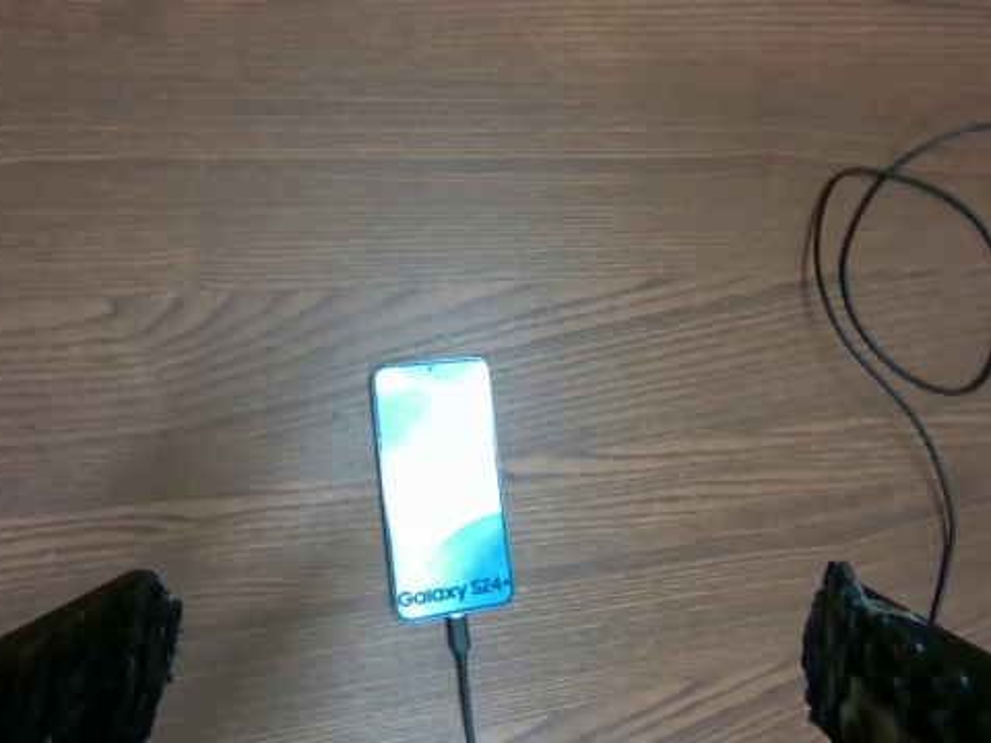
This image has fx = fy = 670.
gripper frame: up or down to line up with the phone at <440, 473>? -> Down.
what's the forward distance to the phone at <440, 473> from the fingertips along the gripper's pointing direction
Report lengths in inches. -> 11.1 inches.
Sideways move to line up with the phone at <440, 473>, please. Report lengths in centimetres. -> 3.7 centimetres left.
